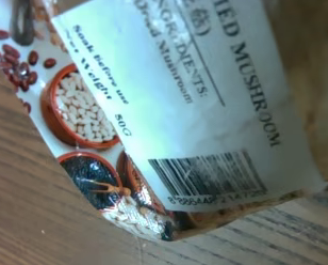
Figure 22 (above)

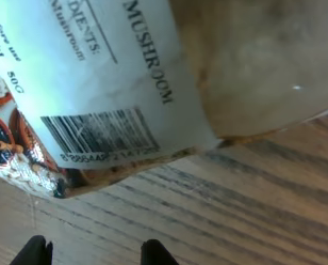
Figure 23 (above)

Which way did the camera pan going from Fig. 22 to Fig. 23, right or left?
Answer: Right.
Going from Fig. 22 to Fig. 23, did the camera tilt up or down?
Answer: Down.
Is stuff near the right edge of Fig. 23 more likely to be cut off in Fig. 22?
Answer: Yes.
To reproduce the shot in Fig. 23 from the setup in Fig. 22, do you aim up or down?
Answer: Down.
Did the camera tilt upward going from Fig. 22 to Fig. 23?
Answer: No.
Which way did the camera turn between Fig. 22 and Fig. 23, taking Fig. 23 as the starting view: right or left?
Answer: Left.
